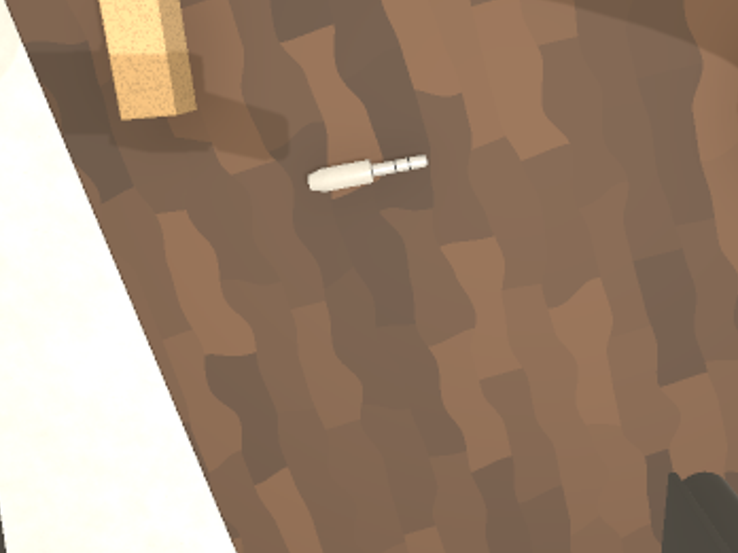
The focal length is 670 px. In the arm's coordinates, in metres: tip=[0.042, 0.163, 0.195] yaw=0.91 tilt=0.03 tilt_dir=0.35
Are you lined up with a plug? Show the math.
Plug: pixel (359, 172)
Where the gripper would land: (368, 181)
Gap right in the image ≈ -0.004 m
Gap up in the image ≈ 0.007 m
Image right, in the arm's axes = (cos(yaw), sin(yaw)) = (cos(0.91), sin(0.91)) = (0.614, 0.790)
Image up, in the arm's axes = (-sin(yaw), cos(yaw)) = (-0.790, 0.614)
Move = gap right × image right + gap up × image up = -0.004 × (0.614, 0.790) + 0.007 × (-0.790, 0.614) = (-0.008, 0.001) m
New position = tip + move = (0.042, 0.163) + (-0.008, 0.001) = (0.034, 0.164) m
Length of the move = √((-0.008)² + 0.001²) = 0.008 m
Lined up (within 0.02 m)? 0.008 < 0.02, so yes
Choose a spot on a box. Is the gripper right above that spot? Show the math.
Box: pixel (147, 49)
Where the gripper would land: (368, 181)
Gap right in the image ≈ -0.099 m
Gap up in the image ≈ 0.071 m
Image right, in the arm's axes = (cos(yaw), sin(yaw)) = (cos(0.91), sin(0.91)) = (0.614, 0.790)
Image up, in the arm's axes = (-sin(yaw), cos(yaw)) = (-0.790, 0.614)
Move = gap right × image right + gap up × image up = -0.099 × (0.614, 0.790) + 0.071 × (-0.790, 0.614) = (-0.117, -0.035) m
New position = tip + move = (0.042, 0.163) + (-0.117, -0.035) = (-0.075, 0.128) m
Length of the move = √((-0.117)² + (-0.035)²) = 0.122 m
Lined up (within 0.02 m)? 0.122 ≥ 0.02, so no
